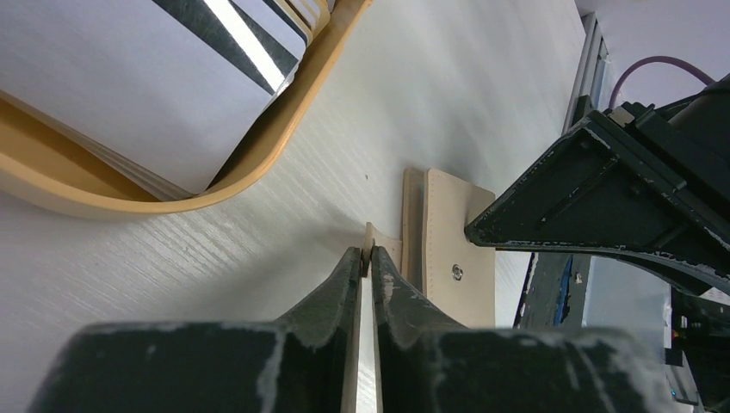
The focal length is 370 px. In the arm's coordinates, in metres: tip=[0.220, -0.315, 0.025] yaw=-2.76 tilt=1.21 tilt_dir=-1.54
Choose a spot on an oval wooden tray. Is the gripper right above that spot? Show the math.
Oval wooden tray: at (52, 158)
Where the gripper would land: (336, 256)
Gap right in the image ≈ -0.099 m
Gap up in the image ≈ 0.022 m
Image right, in the arm's axes = (cos(yaw), sin(yaw)) = (cos(-2.76), sin(-2.76)) = (-0.928, -0.372)
Image up, in the arm's axes = (-sin(yaw), cos(yaw)) = (0.372, -0.928)
Move = gap right * image right + gap up * image up = -0.099 * (-0.928, -0.372) + 0.022 * (0.372, -0.928) = (0.100, 0.016) m
Goal = tip + move = (0.220, -0.315) + (0.100, 0.016) = (0.320, -0.299) m
Length of the move = sqrt(0.100^2 + 0.016^2) = 0.101 m
Lined up (within 0.02 m)? 0.101 >= 0.02, so no
